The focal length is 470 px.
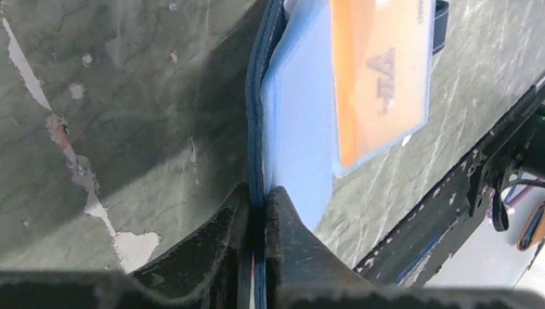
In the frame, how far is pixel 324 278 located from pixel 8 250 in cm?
9.8

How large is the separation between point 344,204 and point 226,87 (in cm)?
12.2

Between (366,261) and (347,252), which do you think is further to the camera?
(366,261)

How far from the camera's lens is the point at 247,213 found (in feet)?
0.39

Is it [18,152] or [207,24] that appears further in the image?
[207,24]

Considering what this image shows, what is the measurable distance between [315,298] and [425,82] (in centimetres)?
20.4

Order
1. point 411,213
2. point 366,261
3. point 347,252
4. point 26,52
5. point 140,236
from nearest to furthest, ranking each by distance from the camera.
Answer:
point 26,52
point 140,236
point 347,252
point 366,261
point 411,213

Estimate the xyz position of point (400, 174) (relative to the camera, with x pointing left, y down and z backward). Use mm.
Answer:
(-81, 12, -294)

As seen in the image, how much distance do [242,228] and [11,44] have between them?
0.07m

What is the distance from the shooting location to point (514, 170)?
438 millimetres

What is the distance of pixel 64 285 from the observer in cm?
3.5

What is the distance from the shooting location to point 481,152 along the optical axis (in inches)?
15.13

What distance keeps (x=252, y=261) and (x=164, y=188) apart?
0.168ft

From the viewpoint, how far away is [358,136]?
0.677 ft

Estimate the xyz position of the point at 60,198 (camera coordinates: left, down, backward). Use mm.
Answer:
(61, 13, -136)

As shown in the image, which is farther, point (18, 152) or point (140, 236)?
point (140, 236)

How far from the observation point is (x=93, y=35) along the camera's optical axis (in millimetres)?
122

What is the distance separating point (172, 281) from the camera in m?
0.08

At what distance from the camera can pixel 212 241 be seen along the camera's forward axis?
0.319 feet

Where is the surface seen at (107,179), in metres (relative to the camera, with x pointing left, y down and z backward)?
(0.050, 0.008, -0.144)

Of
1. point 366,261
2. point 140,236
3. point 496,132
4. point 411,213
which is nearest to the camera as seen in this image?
point 140,236

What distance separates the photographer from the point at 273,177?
136 millimetres
